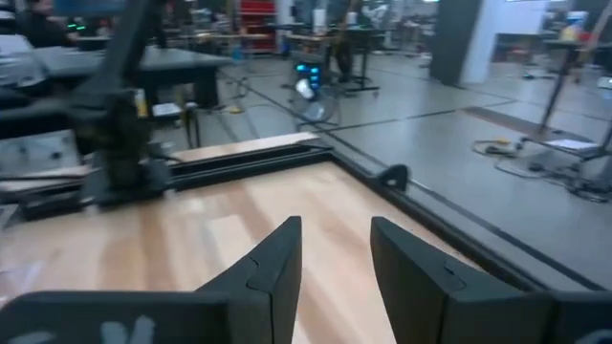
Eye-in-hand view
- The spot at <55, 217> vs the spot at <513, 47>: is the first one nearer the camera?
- yes
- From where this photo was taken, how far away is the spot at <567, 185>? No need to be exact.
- 2.3 m
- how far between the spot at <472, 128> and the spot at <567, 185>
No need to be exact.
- 1.3 m
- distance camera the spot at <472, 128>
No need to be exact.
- 3.5 m
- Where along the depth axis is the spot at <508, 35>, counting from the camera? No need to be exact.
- 4.8 m
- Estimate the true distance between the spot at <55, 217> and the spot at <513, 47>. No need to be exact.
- 6.1 m
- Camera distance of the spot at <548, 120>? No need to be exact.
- 3.1 m
